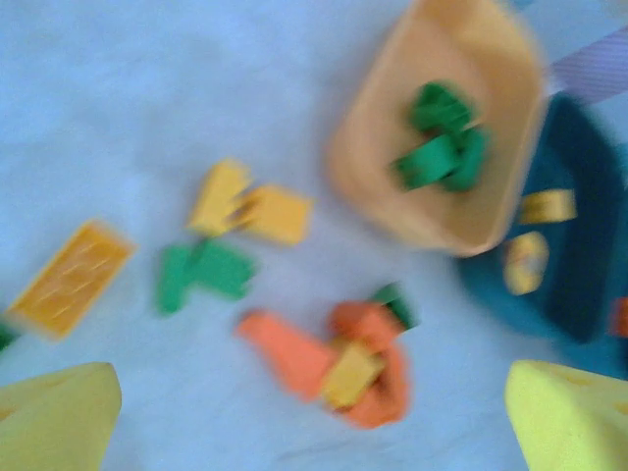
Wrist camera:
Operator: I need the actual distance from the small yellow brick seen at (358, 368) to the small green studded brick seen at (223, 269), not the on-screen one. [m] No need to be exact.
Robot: Around 0.12 m.
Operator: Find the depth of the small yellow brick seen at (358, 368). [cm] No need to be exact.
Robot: The camera is 28 cm from the small yellow brick seen at (358, 368).
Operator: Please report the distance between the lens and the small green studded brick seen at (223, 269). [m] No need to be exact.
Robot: The depth is 0.26 m.
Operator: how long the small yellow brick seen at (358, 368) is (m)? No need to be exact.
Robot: around 0.05 m
